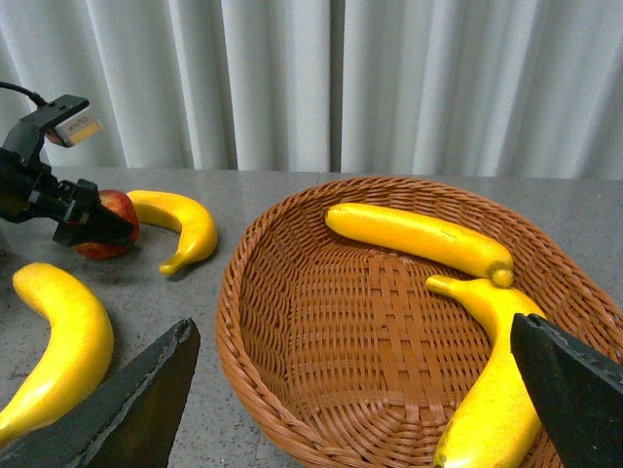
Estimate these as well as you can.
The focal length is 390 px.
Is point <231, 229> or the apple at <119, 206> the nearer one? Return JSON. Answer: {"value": "apple at <119, 206>"}
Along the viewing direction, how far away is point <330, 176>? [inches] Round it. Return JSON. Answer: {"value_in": 25}
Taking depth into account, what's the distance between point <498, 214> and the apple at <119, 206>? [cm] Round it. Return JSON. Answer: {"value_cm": 37}
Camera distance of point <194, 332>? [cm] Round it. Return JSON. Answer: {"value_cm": 10}
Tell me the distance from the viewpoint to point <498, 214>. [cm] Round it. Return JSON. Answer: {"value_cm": 36}
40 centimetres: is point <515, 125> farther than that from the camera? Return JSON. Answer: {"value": true}
